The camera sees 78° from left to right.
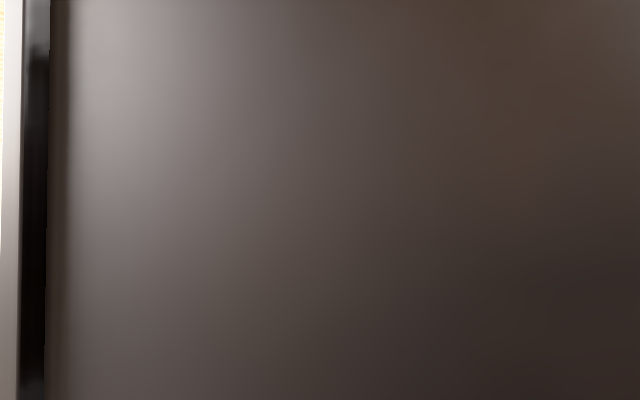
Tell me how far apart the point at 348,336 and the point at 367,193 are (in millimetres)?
77

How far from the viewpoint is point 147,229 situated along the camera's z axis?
0.254 m

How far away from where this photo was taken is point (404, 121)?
20.5cm

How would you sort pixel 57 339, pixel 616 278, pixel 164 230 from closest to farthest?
1. pixel 616 278
2. pixel 164 230
3. pixel 57 339

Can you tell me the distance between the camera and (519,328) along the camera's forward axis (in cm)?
18.8

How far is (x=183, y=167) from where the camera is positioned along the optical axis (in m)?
0.246

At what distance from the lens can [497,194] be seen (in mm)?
191

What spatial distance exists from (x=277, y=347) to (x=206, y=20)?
198mm

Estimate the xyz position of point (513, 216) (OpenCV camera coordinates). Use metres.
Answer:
(0.092, 0.008, 0.189)

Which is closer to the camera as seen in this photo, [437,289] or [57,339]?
[437,289]

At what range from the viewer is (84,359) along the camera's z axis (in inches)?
10.57

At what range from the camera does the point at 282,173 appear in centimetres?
22.5

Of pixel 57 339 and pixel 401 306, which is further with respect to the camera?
pixel 57 339

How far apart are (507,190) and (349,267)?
0.087 metres

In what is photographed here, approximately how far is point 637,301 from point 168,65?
0.277m

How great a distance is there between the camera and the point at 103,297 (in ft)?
0.866

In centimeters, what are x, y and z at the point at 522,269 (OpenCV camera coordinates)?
(9.5, 3.3, 18.7)

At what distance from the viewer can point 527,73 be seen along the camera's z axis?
18.8cm

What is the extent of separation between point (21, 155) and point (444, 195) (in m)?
0.269

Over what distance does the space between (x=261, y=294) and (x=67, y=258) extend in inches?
5.82

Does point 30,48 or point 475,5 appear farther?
point 30,48

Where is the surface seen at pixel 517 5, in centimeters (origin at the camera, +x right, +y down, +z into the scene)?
(9.4, -9.2, 18.9)

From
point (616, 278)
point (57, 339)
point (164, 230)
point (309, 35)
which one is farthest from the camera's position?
point (57, 339)
